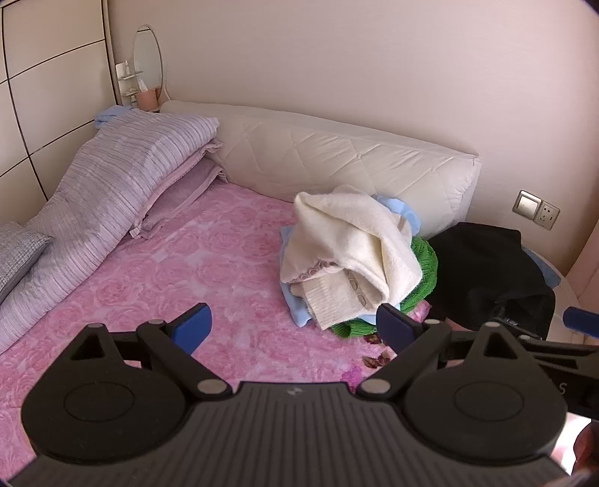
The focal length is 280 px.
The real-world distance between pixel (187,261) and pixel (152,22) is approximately 1.48 m.
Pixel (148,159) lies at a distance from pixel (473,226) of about 1.02 m.
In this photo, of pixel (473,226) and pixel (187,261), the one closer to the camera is pixel (473,226).
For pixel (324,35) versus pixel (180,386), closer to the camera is pixel (180,386).
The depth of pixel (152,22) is 1.12 m.
